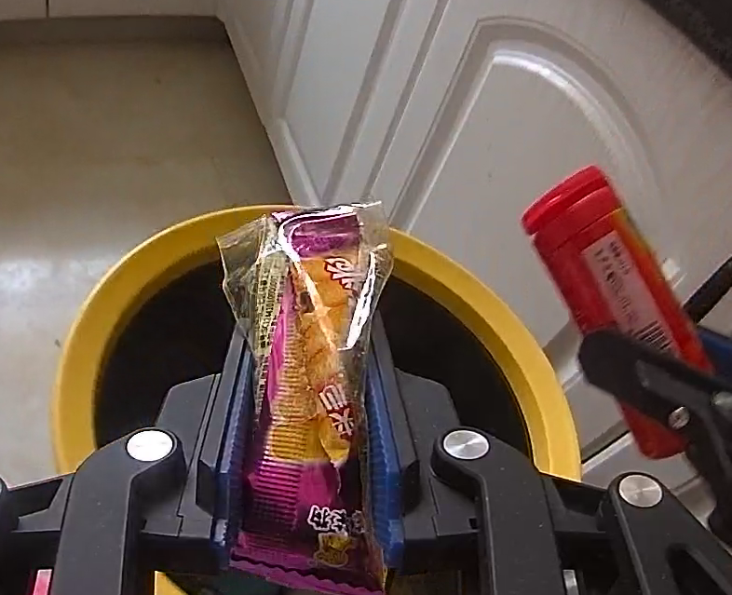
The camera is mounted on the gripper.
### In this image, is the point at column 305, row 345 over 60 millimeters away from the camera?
Yes

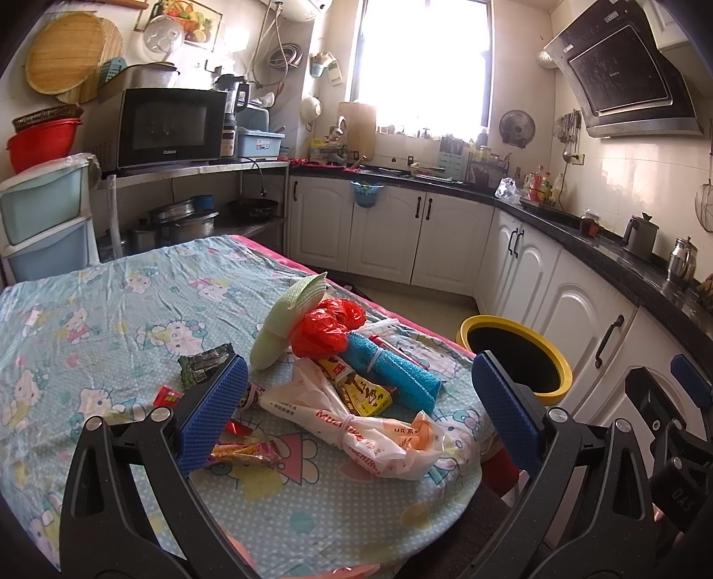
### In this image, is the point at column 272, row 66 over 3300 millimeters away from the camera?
No

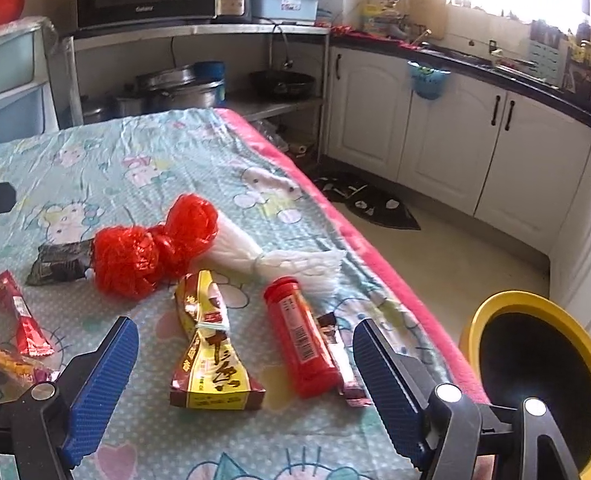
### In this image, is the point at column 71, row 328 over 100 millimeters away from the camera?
Yes

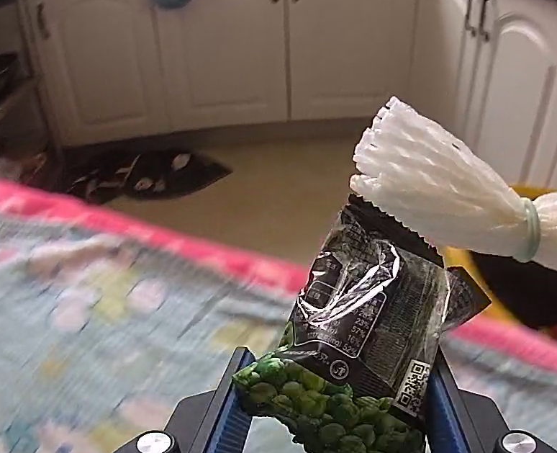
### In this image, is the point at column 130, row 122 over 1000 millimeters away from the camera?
Yes

